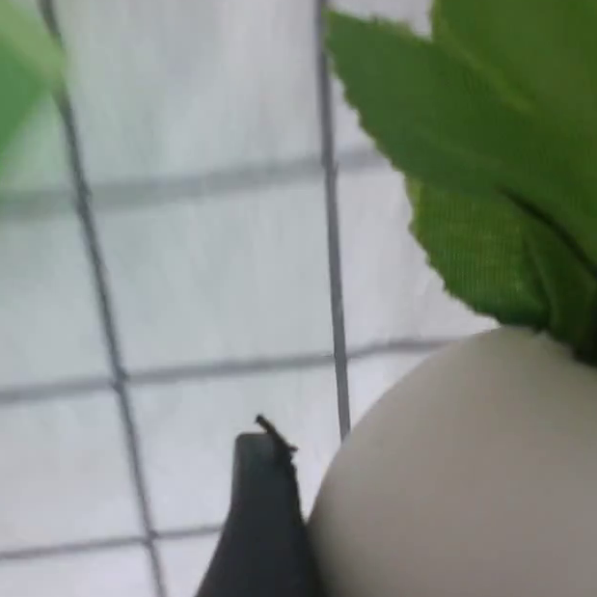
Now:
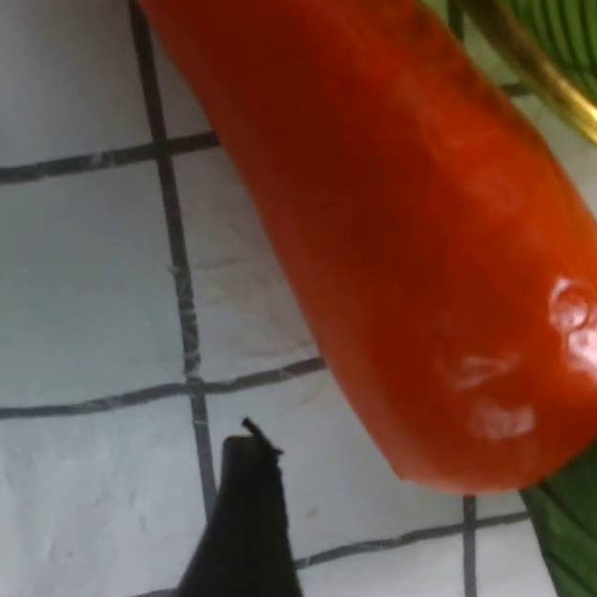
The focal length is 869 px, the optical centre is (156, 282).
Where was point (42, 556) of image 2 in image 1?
[421, 316]
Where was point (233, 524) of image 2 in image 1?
on the gripper
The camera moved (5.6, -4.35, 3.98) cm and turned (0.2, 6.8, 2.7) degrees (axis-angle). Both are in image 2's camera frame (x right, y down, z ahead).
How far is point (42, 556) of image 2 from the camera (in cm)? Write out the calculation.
Same point in image 1: (421, 316)
Lens distortion: small
Without the rotation = (421, 316) rotated by (-0.2, -6.8, -2.7) degrees = (313, 308)
Shift in x = 313 - 42 = 271 px
Pixels from centre = 313 - 156 = 157 px
Depth = (focal length · move right - pixels from centre · move ahead) / shift = (869 · 5.6 - 157 · 3.98) / 271 = (4866.4 - 624.86) / 271 = 4241.54 / 271 = 15.7 cm
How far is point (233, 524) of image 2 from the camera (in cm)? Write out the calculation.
Same point in image 1: it moves with the camera, so can't triangulate
Estimated depth ≈ 8.8 cm
